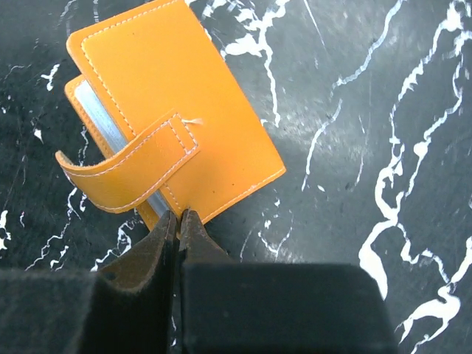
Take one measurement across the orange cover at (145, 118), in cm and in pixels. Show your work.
Physical size ≈ 10.3 cm
Endpoints: (88, 27), (208, 219)
Apparent size = √((208 − 88)² + (219 − 27)²) = 226 px
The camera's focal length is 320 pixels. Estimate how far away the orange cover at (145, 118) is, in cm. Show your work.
Depth = focal length × physical size / apparent size = 320 × 10.3 / 226 = 14.6 cm
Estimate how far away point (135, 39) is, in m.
0.146
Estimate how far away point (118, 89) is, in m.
0.142
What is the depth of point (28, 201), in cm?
19.5
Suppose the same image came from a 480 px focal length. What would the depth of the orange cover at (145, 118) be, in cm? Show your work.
Depth = focal length × physical size / apparent size = 480 × 10.3 / 226 = 21.9 cm
